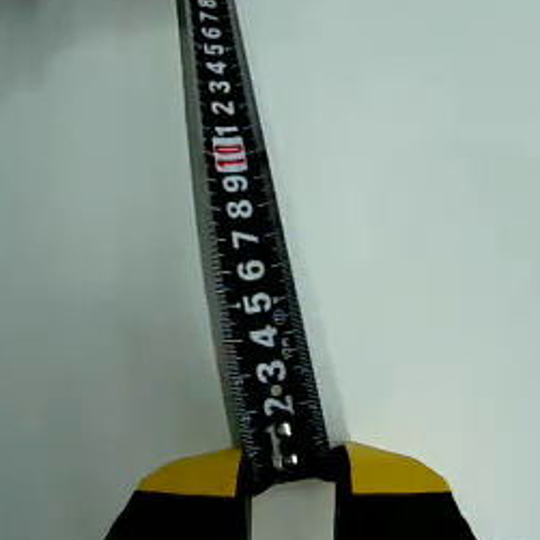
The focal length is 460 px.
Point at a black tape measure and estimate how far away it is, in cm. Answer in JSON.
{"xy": [261, 340], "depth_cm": 11.8}
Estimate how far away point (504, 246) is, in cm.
15.2
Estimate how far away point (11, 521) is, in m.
0.11
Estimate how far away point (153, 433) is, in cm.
12.9
